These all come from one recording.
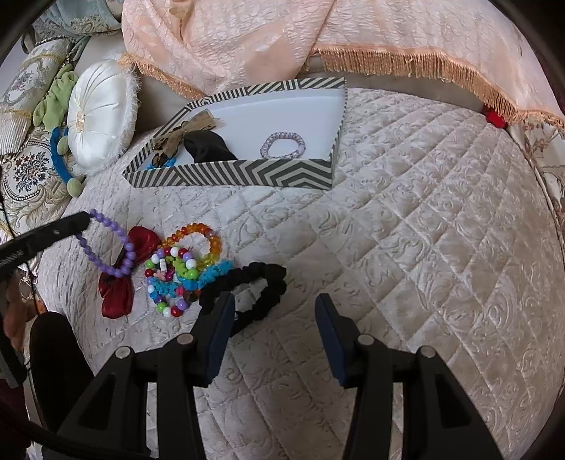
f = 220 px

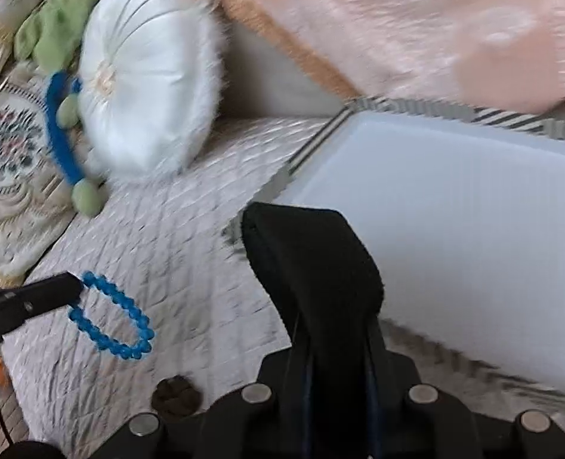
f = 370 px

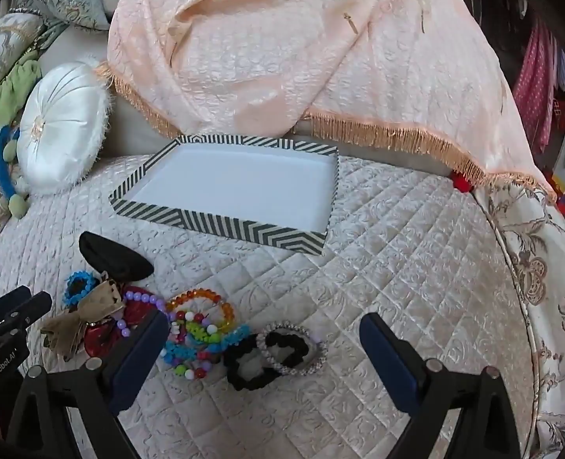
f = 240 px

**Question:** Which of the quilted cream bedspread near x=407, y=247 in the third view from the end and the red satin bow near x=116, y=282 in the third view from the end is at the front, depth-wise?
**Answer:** The quilted cream bedspread.

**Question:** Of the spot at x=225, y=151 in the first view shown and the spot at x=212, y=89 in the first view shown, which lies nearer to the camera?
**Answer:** The spot at x=225, y=151 in the first view shown.

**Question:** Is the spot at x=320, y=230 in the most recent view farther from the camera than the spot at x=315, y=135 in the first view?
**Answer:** Yes.

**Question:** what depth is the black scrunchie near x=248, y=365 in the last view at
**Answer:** 18.4cm.

